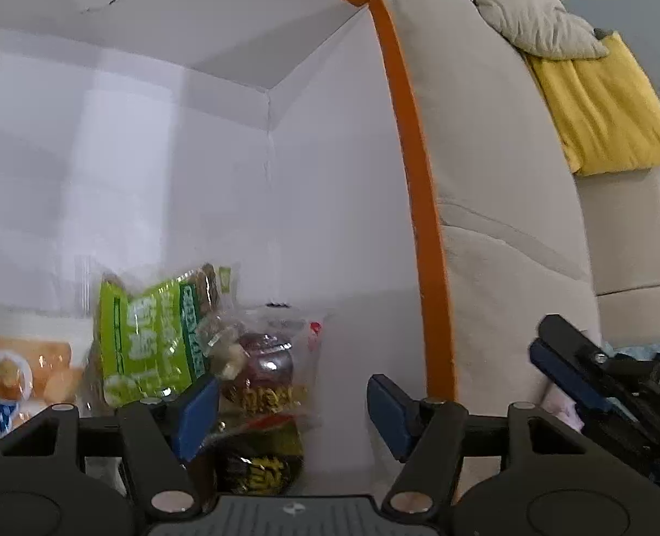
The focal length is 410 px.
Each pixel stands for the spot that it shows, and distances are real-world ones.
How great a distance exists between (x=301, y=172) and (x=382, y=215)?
0.236ft

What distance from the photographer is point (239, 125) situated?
0.792 feet

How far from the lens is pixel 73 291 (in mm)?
159

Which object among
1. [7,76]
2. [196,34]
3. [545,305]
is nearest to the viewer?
[7,76]

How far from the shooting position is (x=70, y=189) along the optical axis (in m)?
0.167

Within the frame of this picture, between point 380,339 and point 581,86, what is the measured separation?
1032 mm

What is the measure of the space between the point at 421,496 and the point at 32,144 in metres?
0.215

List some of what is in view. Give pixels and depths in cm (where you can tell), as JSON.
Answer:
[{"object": "dark red snack", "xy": [270, 365]}, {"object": "orange box", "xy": [406, 153], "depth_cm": 16.8}, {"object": "dark yellow-lettered packet", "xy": [259, 468], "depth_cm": 16.8}, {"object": "grey pillow", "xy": [537, 17], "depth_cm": 77.1}, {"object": "yellow cushion", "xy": [608, 104], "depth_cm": 77.9}, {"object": "green packet", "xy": [156, 338], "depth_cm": 15.8}]

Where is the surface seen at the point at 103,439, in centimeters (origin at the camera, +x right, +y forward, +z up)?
(-5.3, 7.9, -4.1)

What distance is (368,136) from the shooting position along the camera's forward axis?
187 mm

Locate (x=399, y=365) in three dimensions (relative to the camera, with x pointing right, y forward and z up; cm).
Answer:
(2.8, 15.7, -3.9)

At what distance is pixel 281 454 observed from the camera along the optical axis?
179 mm

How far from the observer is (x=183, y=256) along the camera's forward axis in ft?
0.657

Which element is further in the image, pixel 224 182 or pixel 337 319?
pixel 224 182

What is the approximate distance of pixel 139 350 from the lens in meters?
0.153

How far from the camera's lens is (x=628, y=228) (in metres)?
0.807

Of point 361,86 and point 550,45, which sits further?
point 550,45

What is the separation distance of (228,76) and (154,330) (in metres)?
0.171
